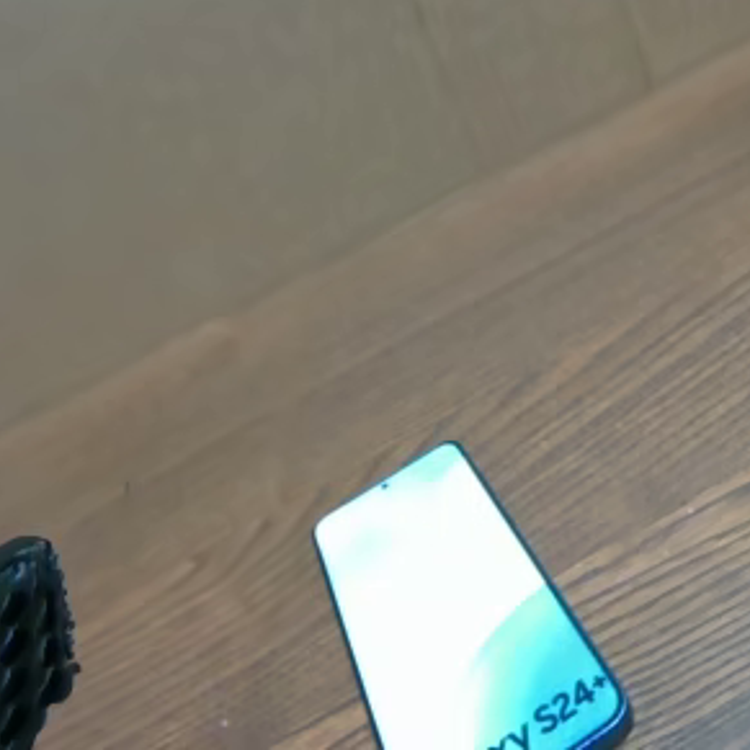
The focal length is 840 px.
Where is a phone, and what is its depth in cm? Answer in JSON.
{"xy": [483, 673], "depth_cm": 26.9}
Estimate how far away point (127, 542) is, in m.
0.426
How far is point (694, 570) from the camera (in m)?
0.282
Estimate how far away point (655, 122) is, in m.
0.596
